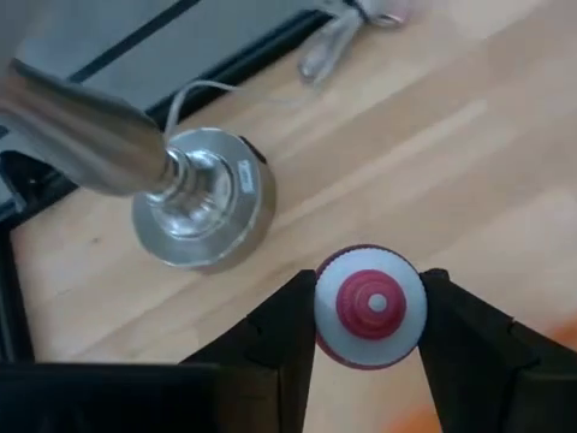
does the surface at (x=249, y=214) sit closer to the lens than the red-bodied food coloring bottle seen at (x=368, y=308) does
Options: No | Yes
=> No
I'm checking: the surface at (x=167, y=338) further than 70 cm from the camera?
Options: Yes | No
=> No
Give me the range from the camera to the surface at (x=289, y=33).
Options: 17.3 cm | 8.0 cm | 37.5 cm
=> 37.5 cm
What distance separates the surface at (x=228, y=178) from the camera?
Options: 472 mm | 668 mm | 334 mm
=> 334 mm
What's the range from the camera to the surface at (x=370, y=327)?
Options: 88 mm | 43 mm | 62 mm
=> 88 mm
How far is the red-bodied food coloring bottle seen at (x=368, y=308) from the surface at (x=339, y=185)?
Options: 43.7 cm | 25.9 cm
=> 25.9 cm
